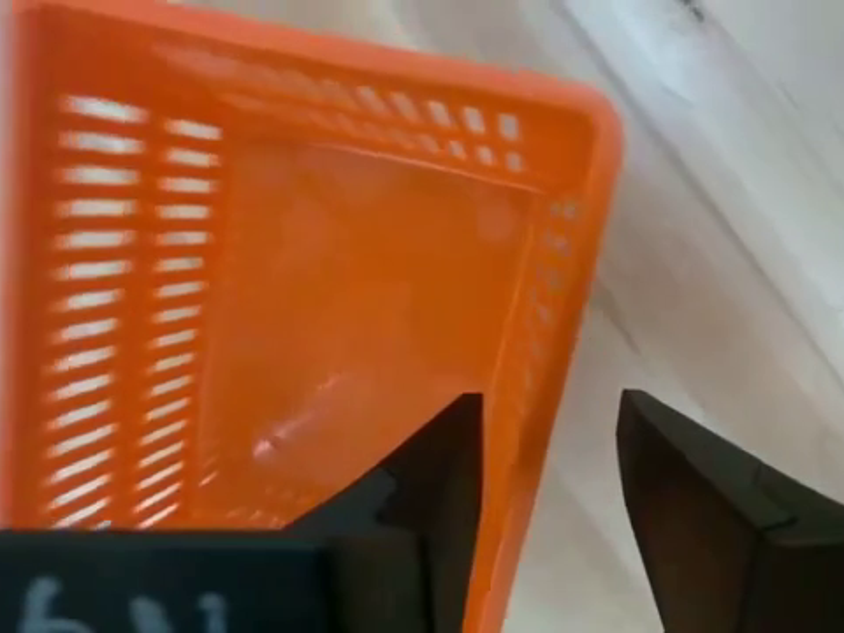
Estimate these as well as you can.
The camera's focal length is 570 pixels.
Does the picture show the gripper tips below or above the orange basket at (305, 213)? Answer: below
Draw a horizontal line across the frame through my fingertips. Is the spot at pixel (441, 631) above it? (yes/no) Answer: no
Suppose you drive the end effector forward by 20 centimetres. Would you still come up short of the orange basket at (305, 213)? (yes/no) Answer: no
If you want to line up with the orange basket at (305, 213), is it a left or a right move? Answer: left
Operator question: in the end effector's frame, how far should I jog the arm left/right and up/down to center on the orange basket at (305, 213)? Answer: 6.6 centimetres left and 2.6 centimetres up
